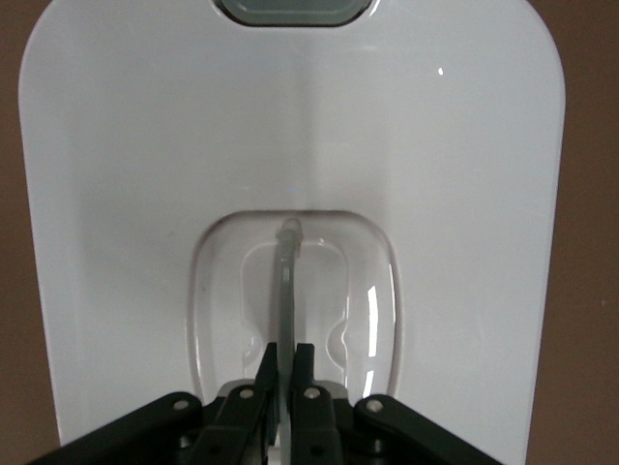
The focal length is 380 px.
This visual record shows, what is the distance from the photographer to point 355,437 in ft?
0.355

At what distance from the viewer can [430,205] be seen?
17.8 cm

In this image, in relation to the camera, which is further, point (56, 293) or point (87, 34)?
point (56, 293)

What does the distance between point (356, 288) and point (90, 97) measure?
150 millimetres

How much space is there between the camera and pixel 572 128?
0.183m

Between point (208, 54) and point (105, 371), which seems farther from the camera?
point (105, 371)

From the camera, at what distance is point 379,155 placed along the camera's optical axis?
17.3 centimetres

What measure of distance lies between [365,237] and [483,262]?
60 millimetres

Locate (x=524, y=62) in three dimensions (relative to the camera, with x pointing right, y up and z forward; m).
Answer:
(0.093, 0.077, 0.163)

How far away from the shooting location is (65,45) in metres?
0.160

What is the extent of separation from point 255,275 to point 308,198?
0.151ft

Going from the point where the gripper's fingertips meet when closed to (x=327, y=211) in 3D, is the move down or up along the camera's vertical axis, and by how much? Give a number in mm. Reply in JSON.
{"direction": "up", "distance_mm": 74}

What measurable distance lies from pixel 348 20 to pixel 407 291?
0.416 feet

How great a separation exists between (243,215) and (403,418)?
114 millimetres

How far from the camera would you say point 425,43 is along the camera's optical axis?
0.162 m

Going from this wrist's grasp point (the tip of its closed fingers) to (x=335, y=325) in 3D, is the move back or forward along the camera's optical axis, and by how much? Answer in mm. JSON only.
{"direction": "forward", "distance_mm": 26}

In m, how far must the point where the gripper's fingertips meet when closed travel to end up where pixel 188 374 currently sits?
0.062

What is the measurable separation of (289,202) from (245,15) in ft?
0.270

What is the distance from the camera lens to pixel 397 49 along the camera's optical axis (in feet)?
0.533

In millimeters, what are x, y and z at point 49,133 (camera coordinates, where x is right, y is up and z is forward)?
(-119, 47, 168)

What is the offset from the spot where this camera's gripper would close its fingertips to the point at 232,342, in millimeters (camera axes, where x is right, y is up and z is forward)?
(-31, 8, 27)

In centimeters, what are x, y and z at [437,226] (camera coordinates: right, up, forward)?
(6.0, 0.5, 18.0)

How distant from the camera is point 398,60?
163 millimetres

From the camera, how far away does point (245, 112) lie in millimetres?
168

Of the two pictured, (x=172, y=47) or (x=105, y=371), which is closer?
(x=172, y=47)
